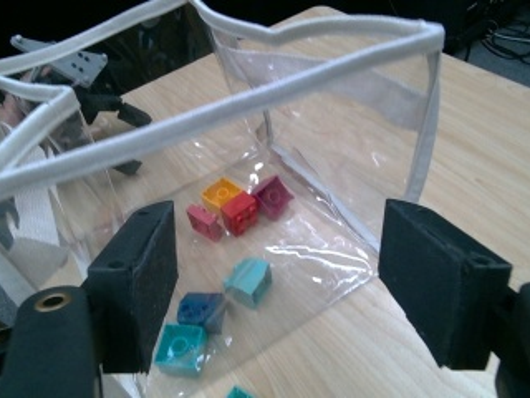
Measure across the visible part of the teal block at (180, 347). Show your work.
True size ≈ 3.4 cm
Opposite edges: (176, 373), (184, 326)
Apparent size = √((184 − 176)² + (373 − 326)²) = 48 px
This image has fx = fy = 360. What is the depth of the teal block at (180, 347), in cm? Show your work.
Distance = focal length × true size / apparent size = 360 × 3.4 / 48 = 25.5 cm
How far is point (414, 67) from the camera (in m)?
0.20
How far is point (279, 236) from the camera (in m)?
0.35
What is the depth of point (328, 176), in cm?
39.2
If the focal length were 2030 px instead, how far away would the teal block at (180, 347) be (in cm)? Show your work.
Distance = focal length × true size / apparent size = 2030 × 3.4 / 48 = 143.8 cm
